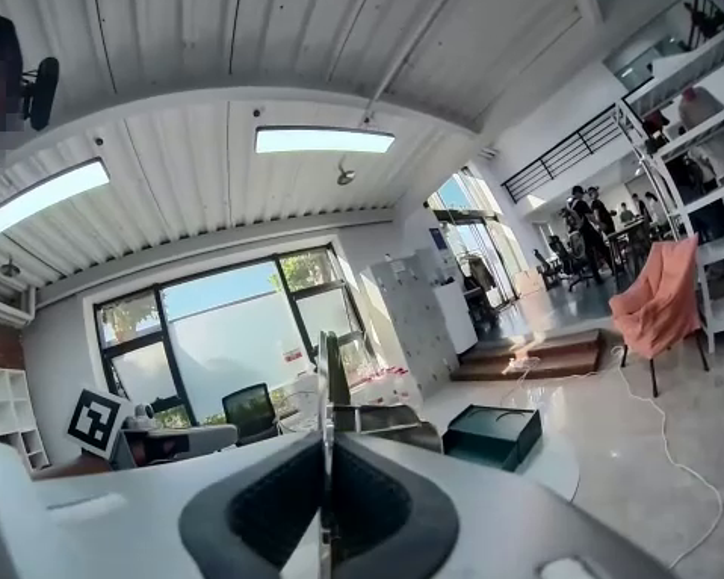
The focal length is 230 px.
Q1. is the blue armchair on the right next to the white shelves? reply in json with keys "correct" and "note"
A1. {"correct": false, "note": "the chair next to the white shelves is orange-pink, not blue"}

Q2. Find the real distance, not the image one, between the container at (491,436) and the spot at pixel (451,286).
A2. The container at (491,436) and the spot at pixel (451,286) are 3.12 metres apart.

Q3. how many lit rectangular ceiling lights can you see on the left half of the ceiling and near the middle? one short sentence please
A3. there are two lit ceiling lights.

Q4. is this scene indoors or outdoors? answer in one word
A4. indoors

